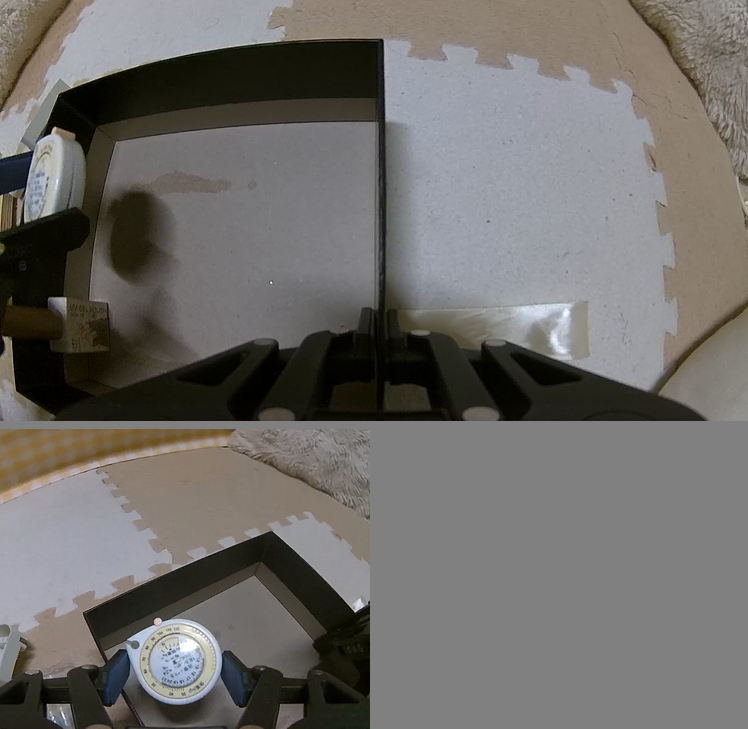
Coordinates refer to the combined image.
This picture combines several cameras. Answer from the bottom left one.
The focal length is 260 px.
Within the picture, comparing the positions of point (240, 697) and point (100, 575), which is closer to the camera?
point (240, 697)

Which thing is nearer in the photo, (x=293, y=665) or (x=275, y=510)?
(x=293, y=665)

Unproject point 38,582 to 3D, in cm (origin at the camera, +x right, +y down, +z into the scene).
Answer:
(-17.1, 0.2, 27.0)

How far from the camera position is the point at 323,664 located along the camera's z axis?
0.23 metres

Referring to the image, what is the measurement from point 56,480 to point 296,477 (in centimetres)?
48.2

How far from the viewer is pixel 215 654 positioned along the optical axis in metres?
0.14

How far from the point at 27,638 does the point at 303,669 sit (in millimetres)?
278

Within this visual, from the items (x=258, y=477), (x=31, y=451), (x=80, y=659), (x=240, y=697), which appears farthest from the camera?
(x=258, y=477)

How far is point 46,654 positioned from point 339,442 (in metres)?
0.58

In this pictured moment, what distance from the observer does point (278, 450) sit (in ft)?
1.55

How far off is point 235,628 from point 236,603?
0.03 meters

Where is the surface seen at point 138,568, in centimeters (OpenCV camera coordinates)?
(-5.3, -1.3, 29.5)

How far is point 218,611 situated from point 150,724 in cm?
13.0

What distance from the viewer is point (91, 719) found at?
0.06 m

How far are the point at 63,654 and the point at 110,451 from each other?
1.301ft

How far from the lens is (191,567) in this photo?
214 millimetres

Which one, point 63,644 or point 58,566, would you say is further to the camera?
point 58,566

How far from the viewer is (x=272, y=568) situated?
0.877ft

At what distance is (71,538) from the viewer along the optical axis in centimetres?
31.9

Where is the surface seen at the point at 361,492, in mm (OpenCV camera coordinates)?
(365, -184, 422)

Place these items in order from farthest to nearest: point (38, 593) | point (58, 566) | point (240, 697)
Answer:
point (58, 566), point (38, 593), point (240, 697)

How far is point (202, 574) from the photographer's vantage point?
0.23 meters

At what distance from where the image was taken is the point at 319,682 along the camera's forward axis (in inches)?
3.24
